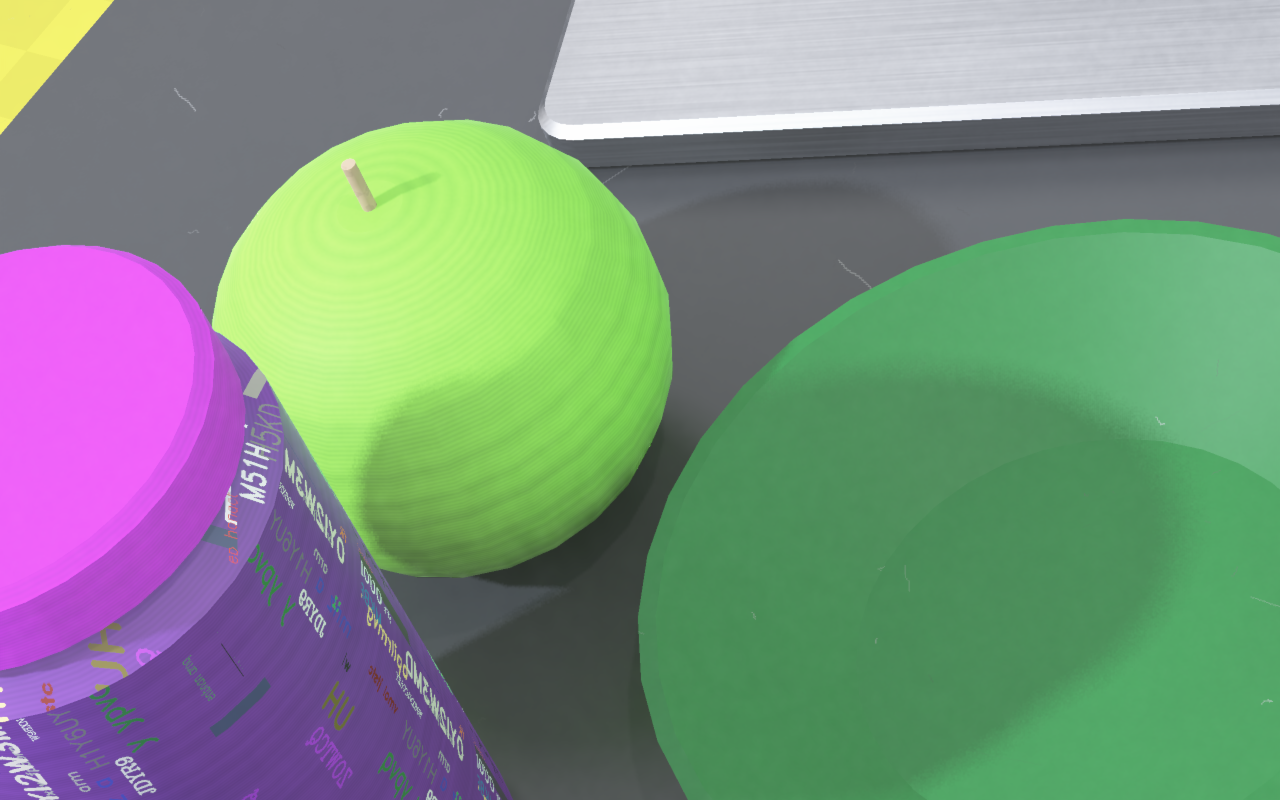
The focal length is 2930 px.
What's the distance from my viewpoint to pixel (591, 3)? Use centimeters.

Approx. 59.5cm.

Judge whether pixel (151, 250) lies more than 120cm away from the camera.

No.

Find the distance between pixel (146, 149) and the camera. Use centimeters.

Approx. 62.5cm.

Let me know the depth of pixel (1253, 591). Use centimeters.

Approx. 47.1cm.

Give the depth of pixel (572, 146) relative to the camera. Use centimeters.

Approx. 57.6cm.

